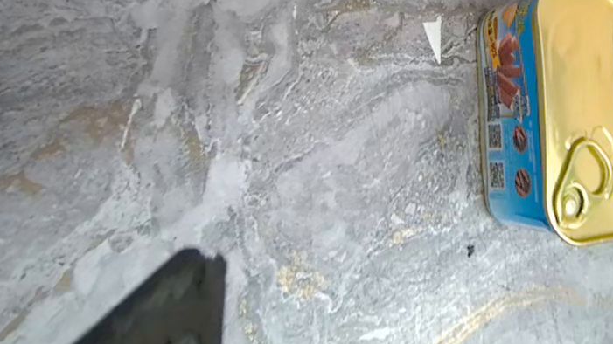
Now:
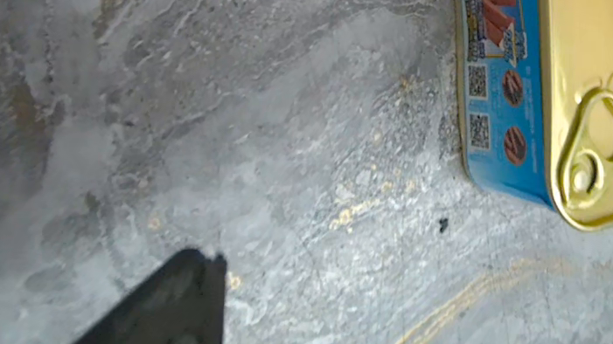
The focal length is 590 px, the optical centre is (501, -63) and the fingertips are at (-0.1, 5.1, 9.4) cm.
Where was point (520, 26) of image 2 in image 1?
[524, 92]
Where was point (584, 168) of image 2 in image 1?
[573, 197]
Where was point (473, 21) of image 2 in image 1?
[491, 90]
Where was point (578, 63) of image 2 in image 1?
[567, 119]
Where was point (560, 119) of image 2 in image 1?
[554, 160]
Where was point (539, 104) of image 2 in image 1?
[538, 149]
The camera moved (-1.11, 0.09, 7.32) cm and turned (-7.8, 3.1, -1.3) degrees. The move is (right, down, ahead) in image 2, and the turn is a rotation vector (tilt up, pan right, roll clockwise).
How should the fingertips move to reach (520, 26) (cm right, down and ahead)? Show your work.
Same point in image 1: (524, 92)
Lens distortion: small
Without the rotation = (524, 92) rotated by (7.8, -3.1, 1.3) degrees = (489, 9)
Disparity in x = 489 - 520 = -31 px
Pixels from centre = 489 - 501 = -12 px
Depth = (focal length * move right - pixels from centre * move ahead) / disparity = (590 * (-1.11) - (-12) * 7.32) / (-31) = (-654.9 - (-87.84)) / (-31) = -567.06 / (-31) = 18.3 cm
Right of the camera ≈ 0.6 cm
Down from the camera ≈ 2.6 cm
Offset = (right, down, depth) - fingertips = (0.6, 2.6, 18.3) - (-0.1, 5.1, 9.4) = (0.7, -2.5, 8.9) cm
Would closing now pinch that exact spot? no
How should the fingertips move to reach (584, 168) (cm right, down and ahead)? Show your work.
Same point in image 1: (573, 197)
Lens distortion: small, but non-square pixels can throw off triangulation
Estimated depth ≈ 17.8 cm
Right of the camera ≈ 2.5 cm
Down from the camera ≈ 6.5 cm
Offset = (right, down, depth) - fingertips = (2.5, 6.5, 17.8) - (-0.1, 5.1, 9.4) = (2.6, 1.4, 8.4) cm
Would closing now pinch that exact spot? no
